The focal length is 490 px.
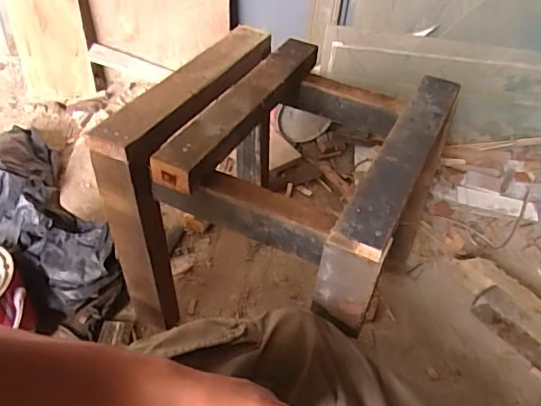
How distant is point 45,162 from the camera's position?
1099 millimetres

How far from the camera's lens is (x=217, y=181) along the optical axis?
594 mm

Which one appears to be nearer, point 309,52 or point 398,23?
point 309,52

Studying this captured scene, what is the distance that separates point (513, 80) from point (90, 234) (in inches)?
42.93

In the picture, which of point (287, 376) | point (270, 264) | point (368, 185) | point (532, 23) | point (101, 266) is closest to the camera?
point (287, 376)

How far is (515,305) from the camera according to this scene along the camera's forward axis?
849 millimetres

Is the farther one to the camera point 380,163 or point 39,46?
point 39,46

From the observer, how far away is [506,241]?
3.415 ft

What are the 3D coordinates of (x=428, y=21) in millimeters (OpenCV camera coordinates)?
(405, -466, 1245)

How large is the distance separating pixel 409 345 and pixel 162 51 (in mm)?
993

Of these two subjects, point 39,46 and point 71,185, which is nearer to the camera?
point 71,185

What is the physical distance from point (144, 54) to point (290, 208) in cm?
97.3

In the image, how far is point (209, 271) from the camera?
0.941 metres

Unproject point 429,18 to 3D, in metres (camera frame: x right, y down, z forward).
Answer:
(0.407, -0.471, 1.241)

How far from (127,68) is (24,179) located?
49.8cm

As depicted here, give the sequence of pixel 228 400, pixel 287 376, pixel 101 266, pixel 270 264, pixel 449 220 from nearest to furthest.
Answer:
pixel 228 400
pixel 287 376
pixel 101 266
pixel 270 264
pixel 449 220

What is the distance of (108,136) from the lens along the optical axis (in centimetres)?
58.1

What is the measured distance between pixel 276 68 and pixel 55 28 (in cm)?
78.1

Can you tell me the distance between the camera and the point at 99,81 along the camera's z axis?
142.4cm

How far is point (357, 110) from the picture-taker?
2.481 ft

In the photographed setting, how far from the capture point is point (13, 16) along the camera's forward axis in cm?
128.3

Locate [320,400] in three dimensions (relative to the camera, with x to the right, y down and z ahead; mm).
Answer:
(50, 195, 480)

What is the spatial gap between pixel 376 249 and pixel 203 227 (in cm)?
57.2
